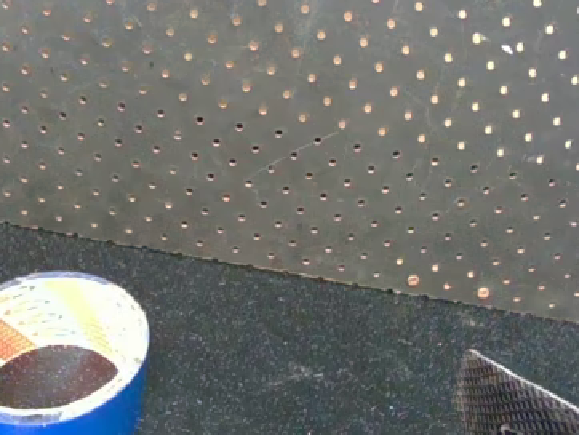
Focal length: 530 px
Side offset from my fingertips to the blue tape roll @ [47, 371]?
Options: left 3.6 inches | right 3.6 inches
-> left 3.6 inches
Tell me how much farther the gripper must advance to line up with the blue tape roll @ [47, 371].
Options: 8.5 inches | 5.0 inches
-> 5.0 inches
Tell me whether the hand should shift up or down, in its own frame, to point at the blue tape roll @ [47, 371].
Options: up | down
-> down
